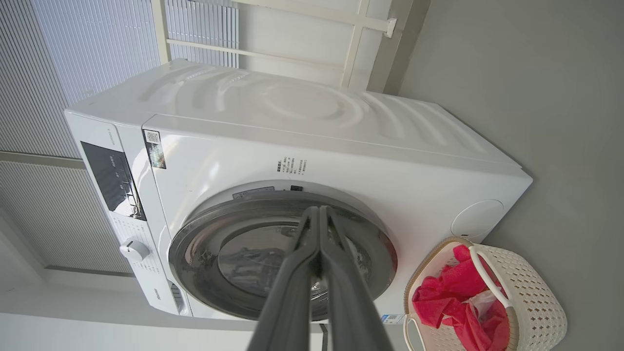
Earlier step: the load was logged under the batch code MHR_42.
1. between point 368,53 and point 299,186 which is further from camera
Point 368,53.
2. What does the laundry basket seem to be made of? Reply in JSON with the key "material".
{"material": "plastic"}
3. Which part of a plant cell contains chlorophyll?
The chloroplast
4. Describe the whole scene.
A white front-loading washing machine stands on a grey floor, with the image turned on its side. A pale basket holding red clothes sits near the front of the machine. Dark gripper fingers reach in from the edge of the photo, and there are railings and blinds in the background.
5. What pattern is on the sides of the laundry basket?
Rows of small holes
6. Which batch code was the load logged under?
The load was logged under batch code MHR_42.
